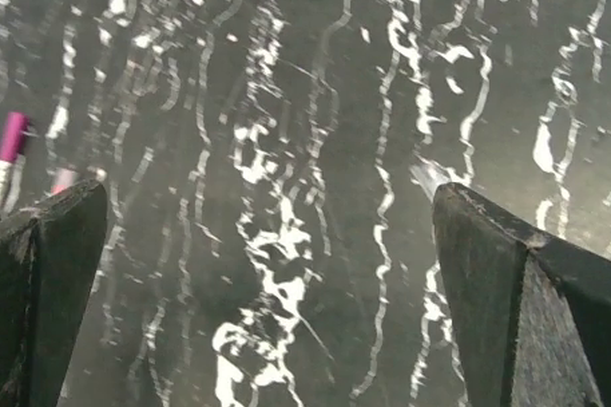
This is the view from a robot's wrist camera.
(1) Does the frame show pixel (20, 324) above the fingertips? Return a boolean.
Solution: False
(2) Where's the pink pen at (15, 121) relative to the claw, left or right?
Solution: left
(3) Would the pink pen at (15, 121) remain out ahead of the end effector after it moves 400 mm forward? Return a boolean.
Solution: False
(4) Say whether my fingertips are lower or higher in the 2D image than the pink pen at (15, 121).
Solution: Lower
